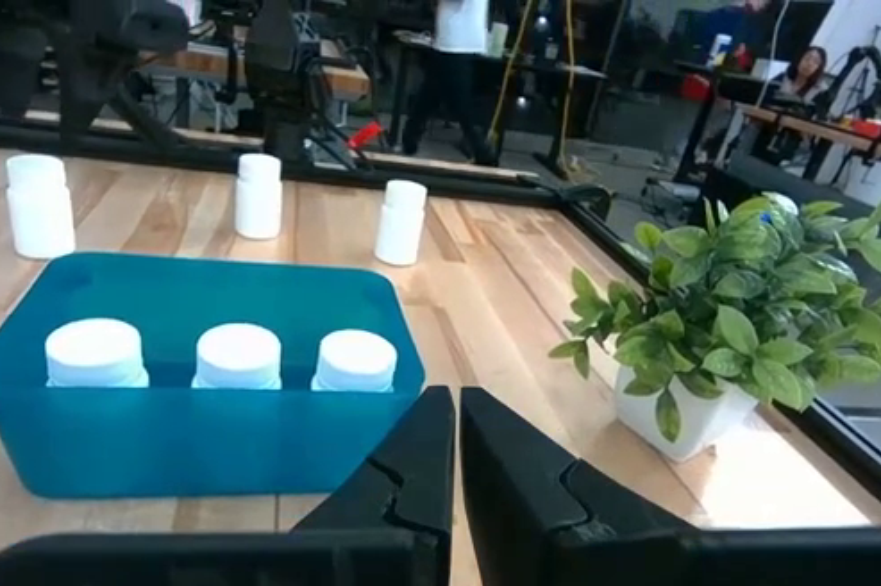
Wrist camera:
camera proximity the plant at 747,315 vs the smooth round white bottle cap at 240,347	smooth round white bottle cap
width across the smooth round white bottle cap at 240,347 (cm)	3.5
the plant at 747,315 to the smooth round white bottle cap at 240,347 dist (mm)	248
